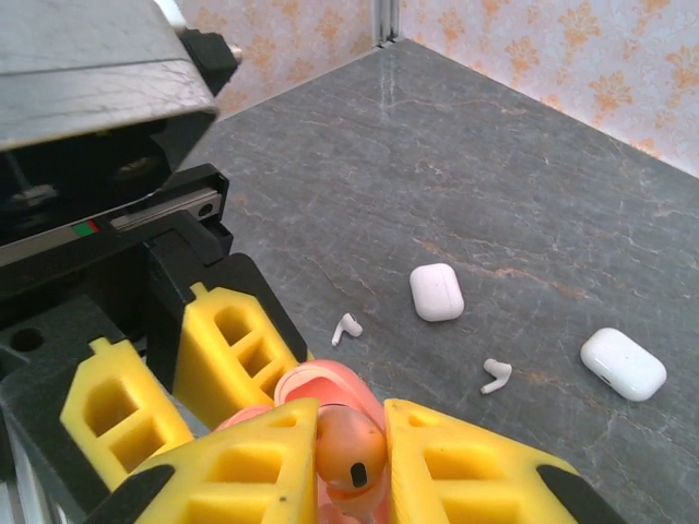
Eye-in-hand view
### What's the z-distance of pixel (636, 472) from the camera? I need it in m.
About 0.313 meters.

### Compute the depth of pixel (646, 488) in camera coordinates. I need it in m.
About 0.306 meters.

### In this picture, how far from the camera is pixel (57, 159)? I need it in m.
About 0.062 meters.

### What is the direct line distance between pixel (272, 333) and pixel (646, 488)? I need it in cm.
About 32.9 centimeters.

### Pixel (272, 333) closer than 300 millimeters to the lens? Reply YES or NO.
YES.

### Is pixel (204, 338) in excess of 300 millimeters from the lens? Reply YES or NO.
NO.

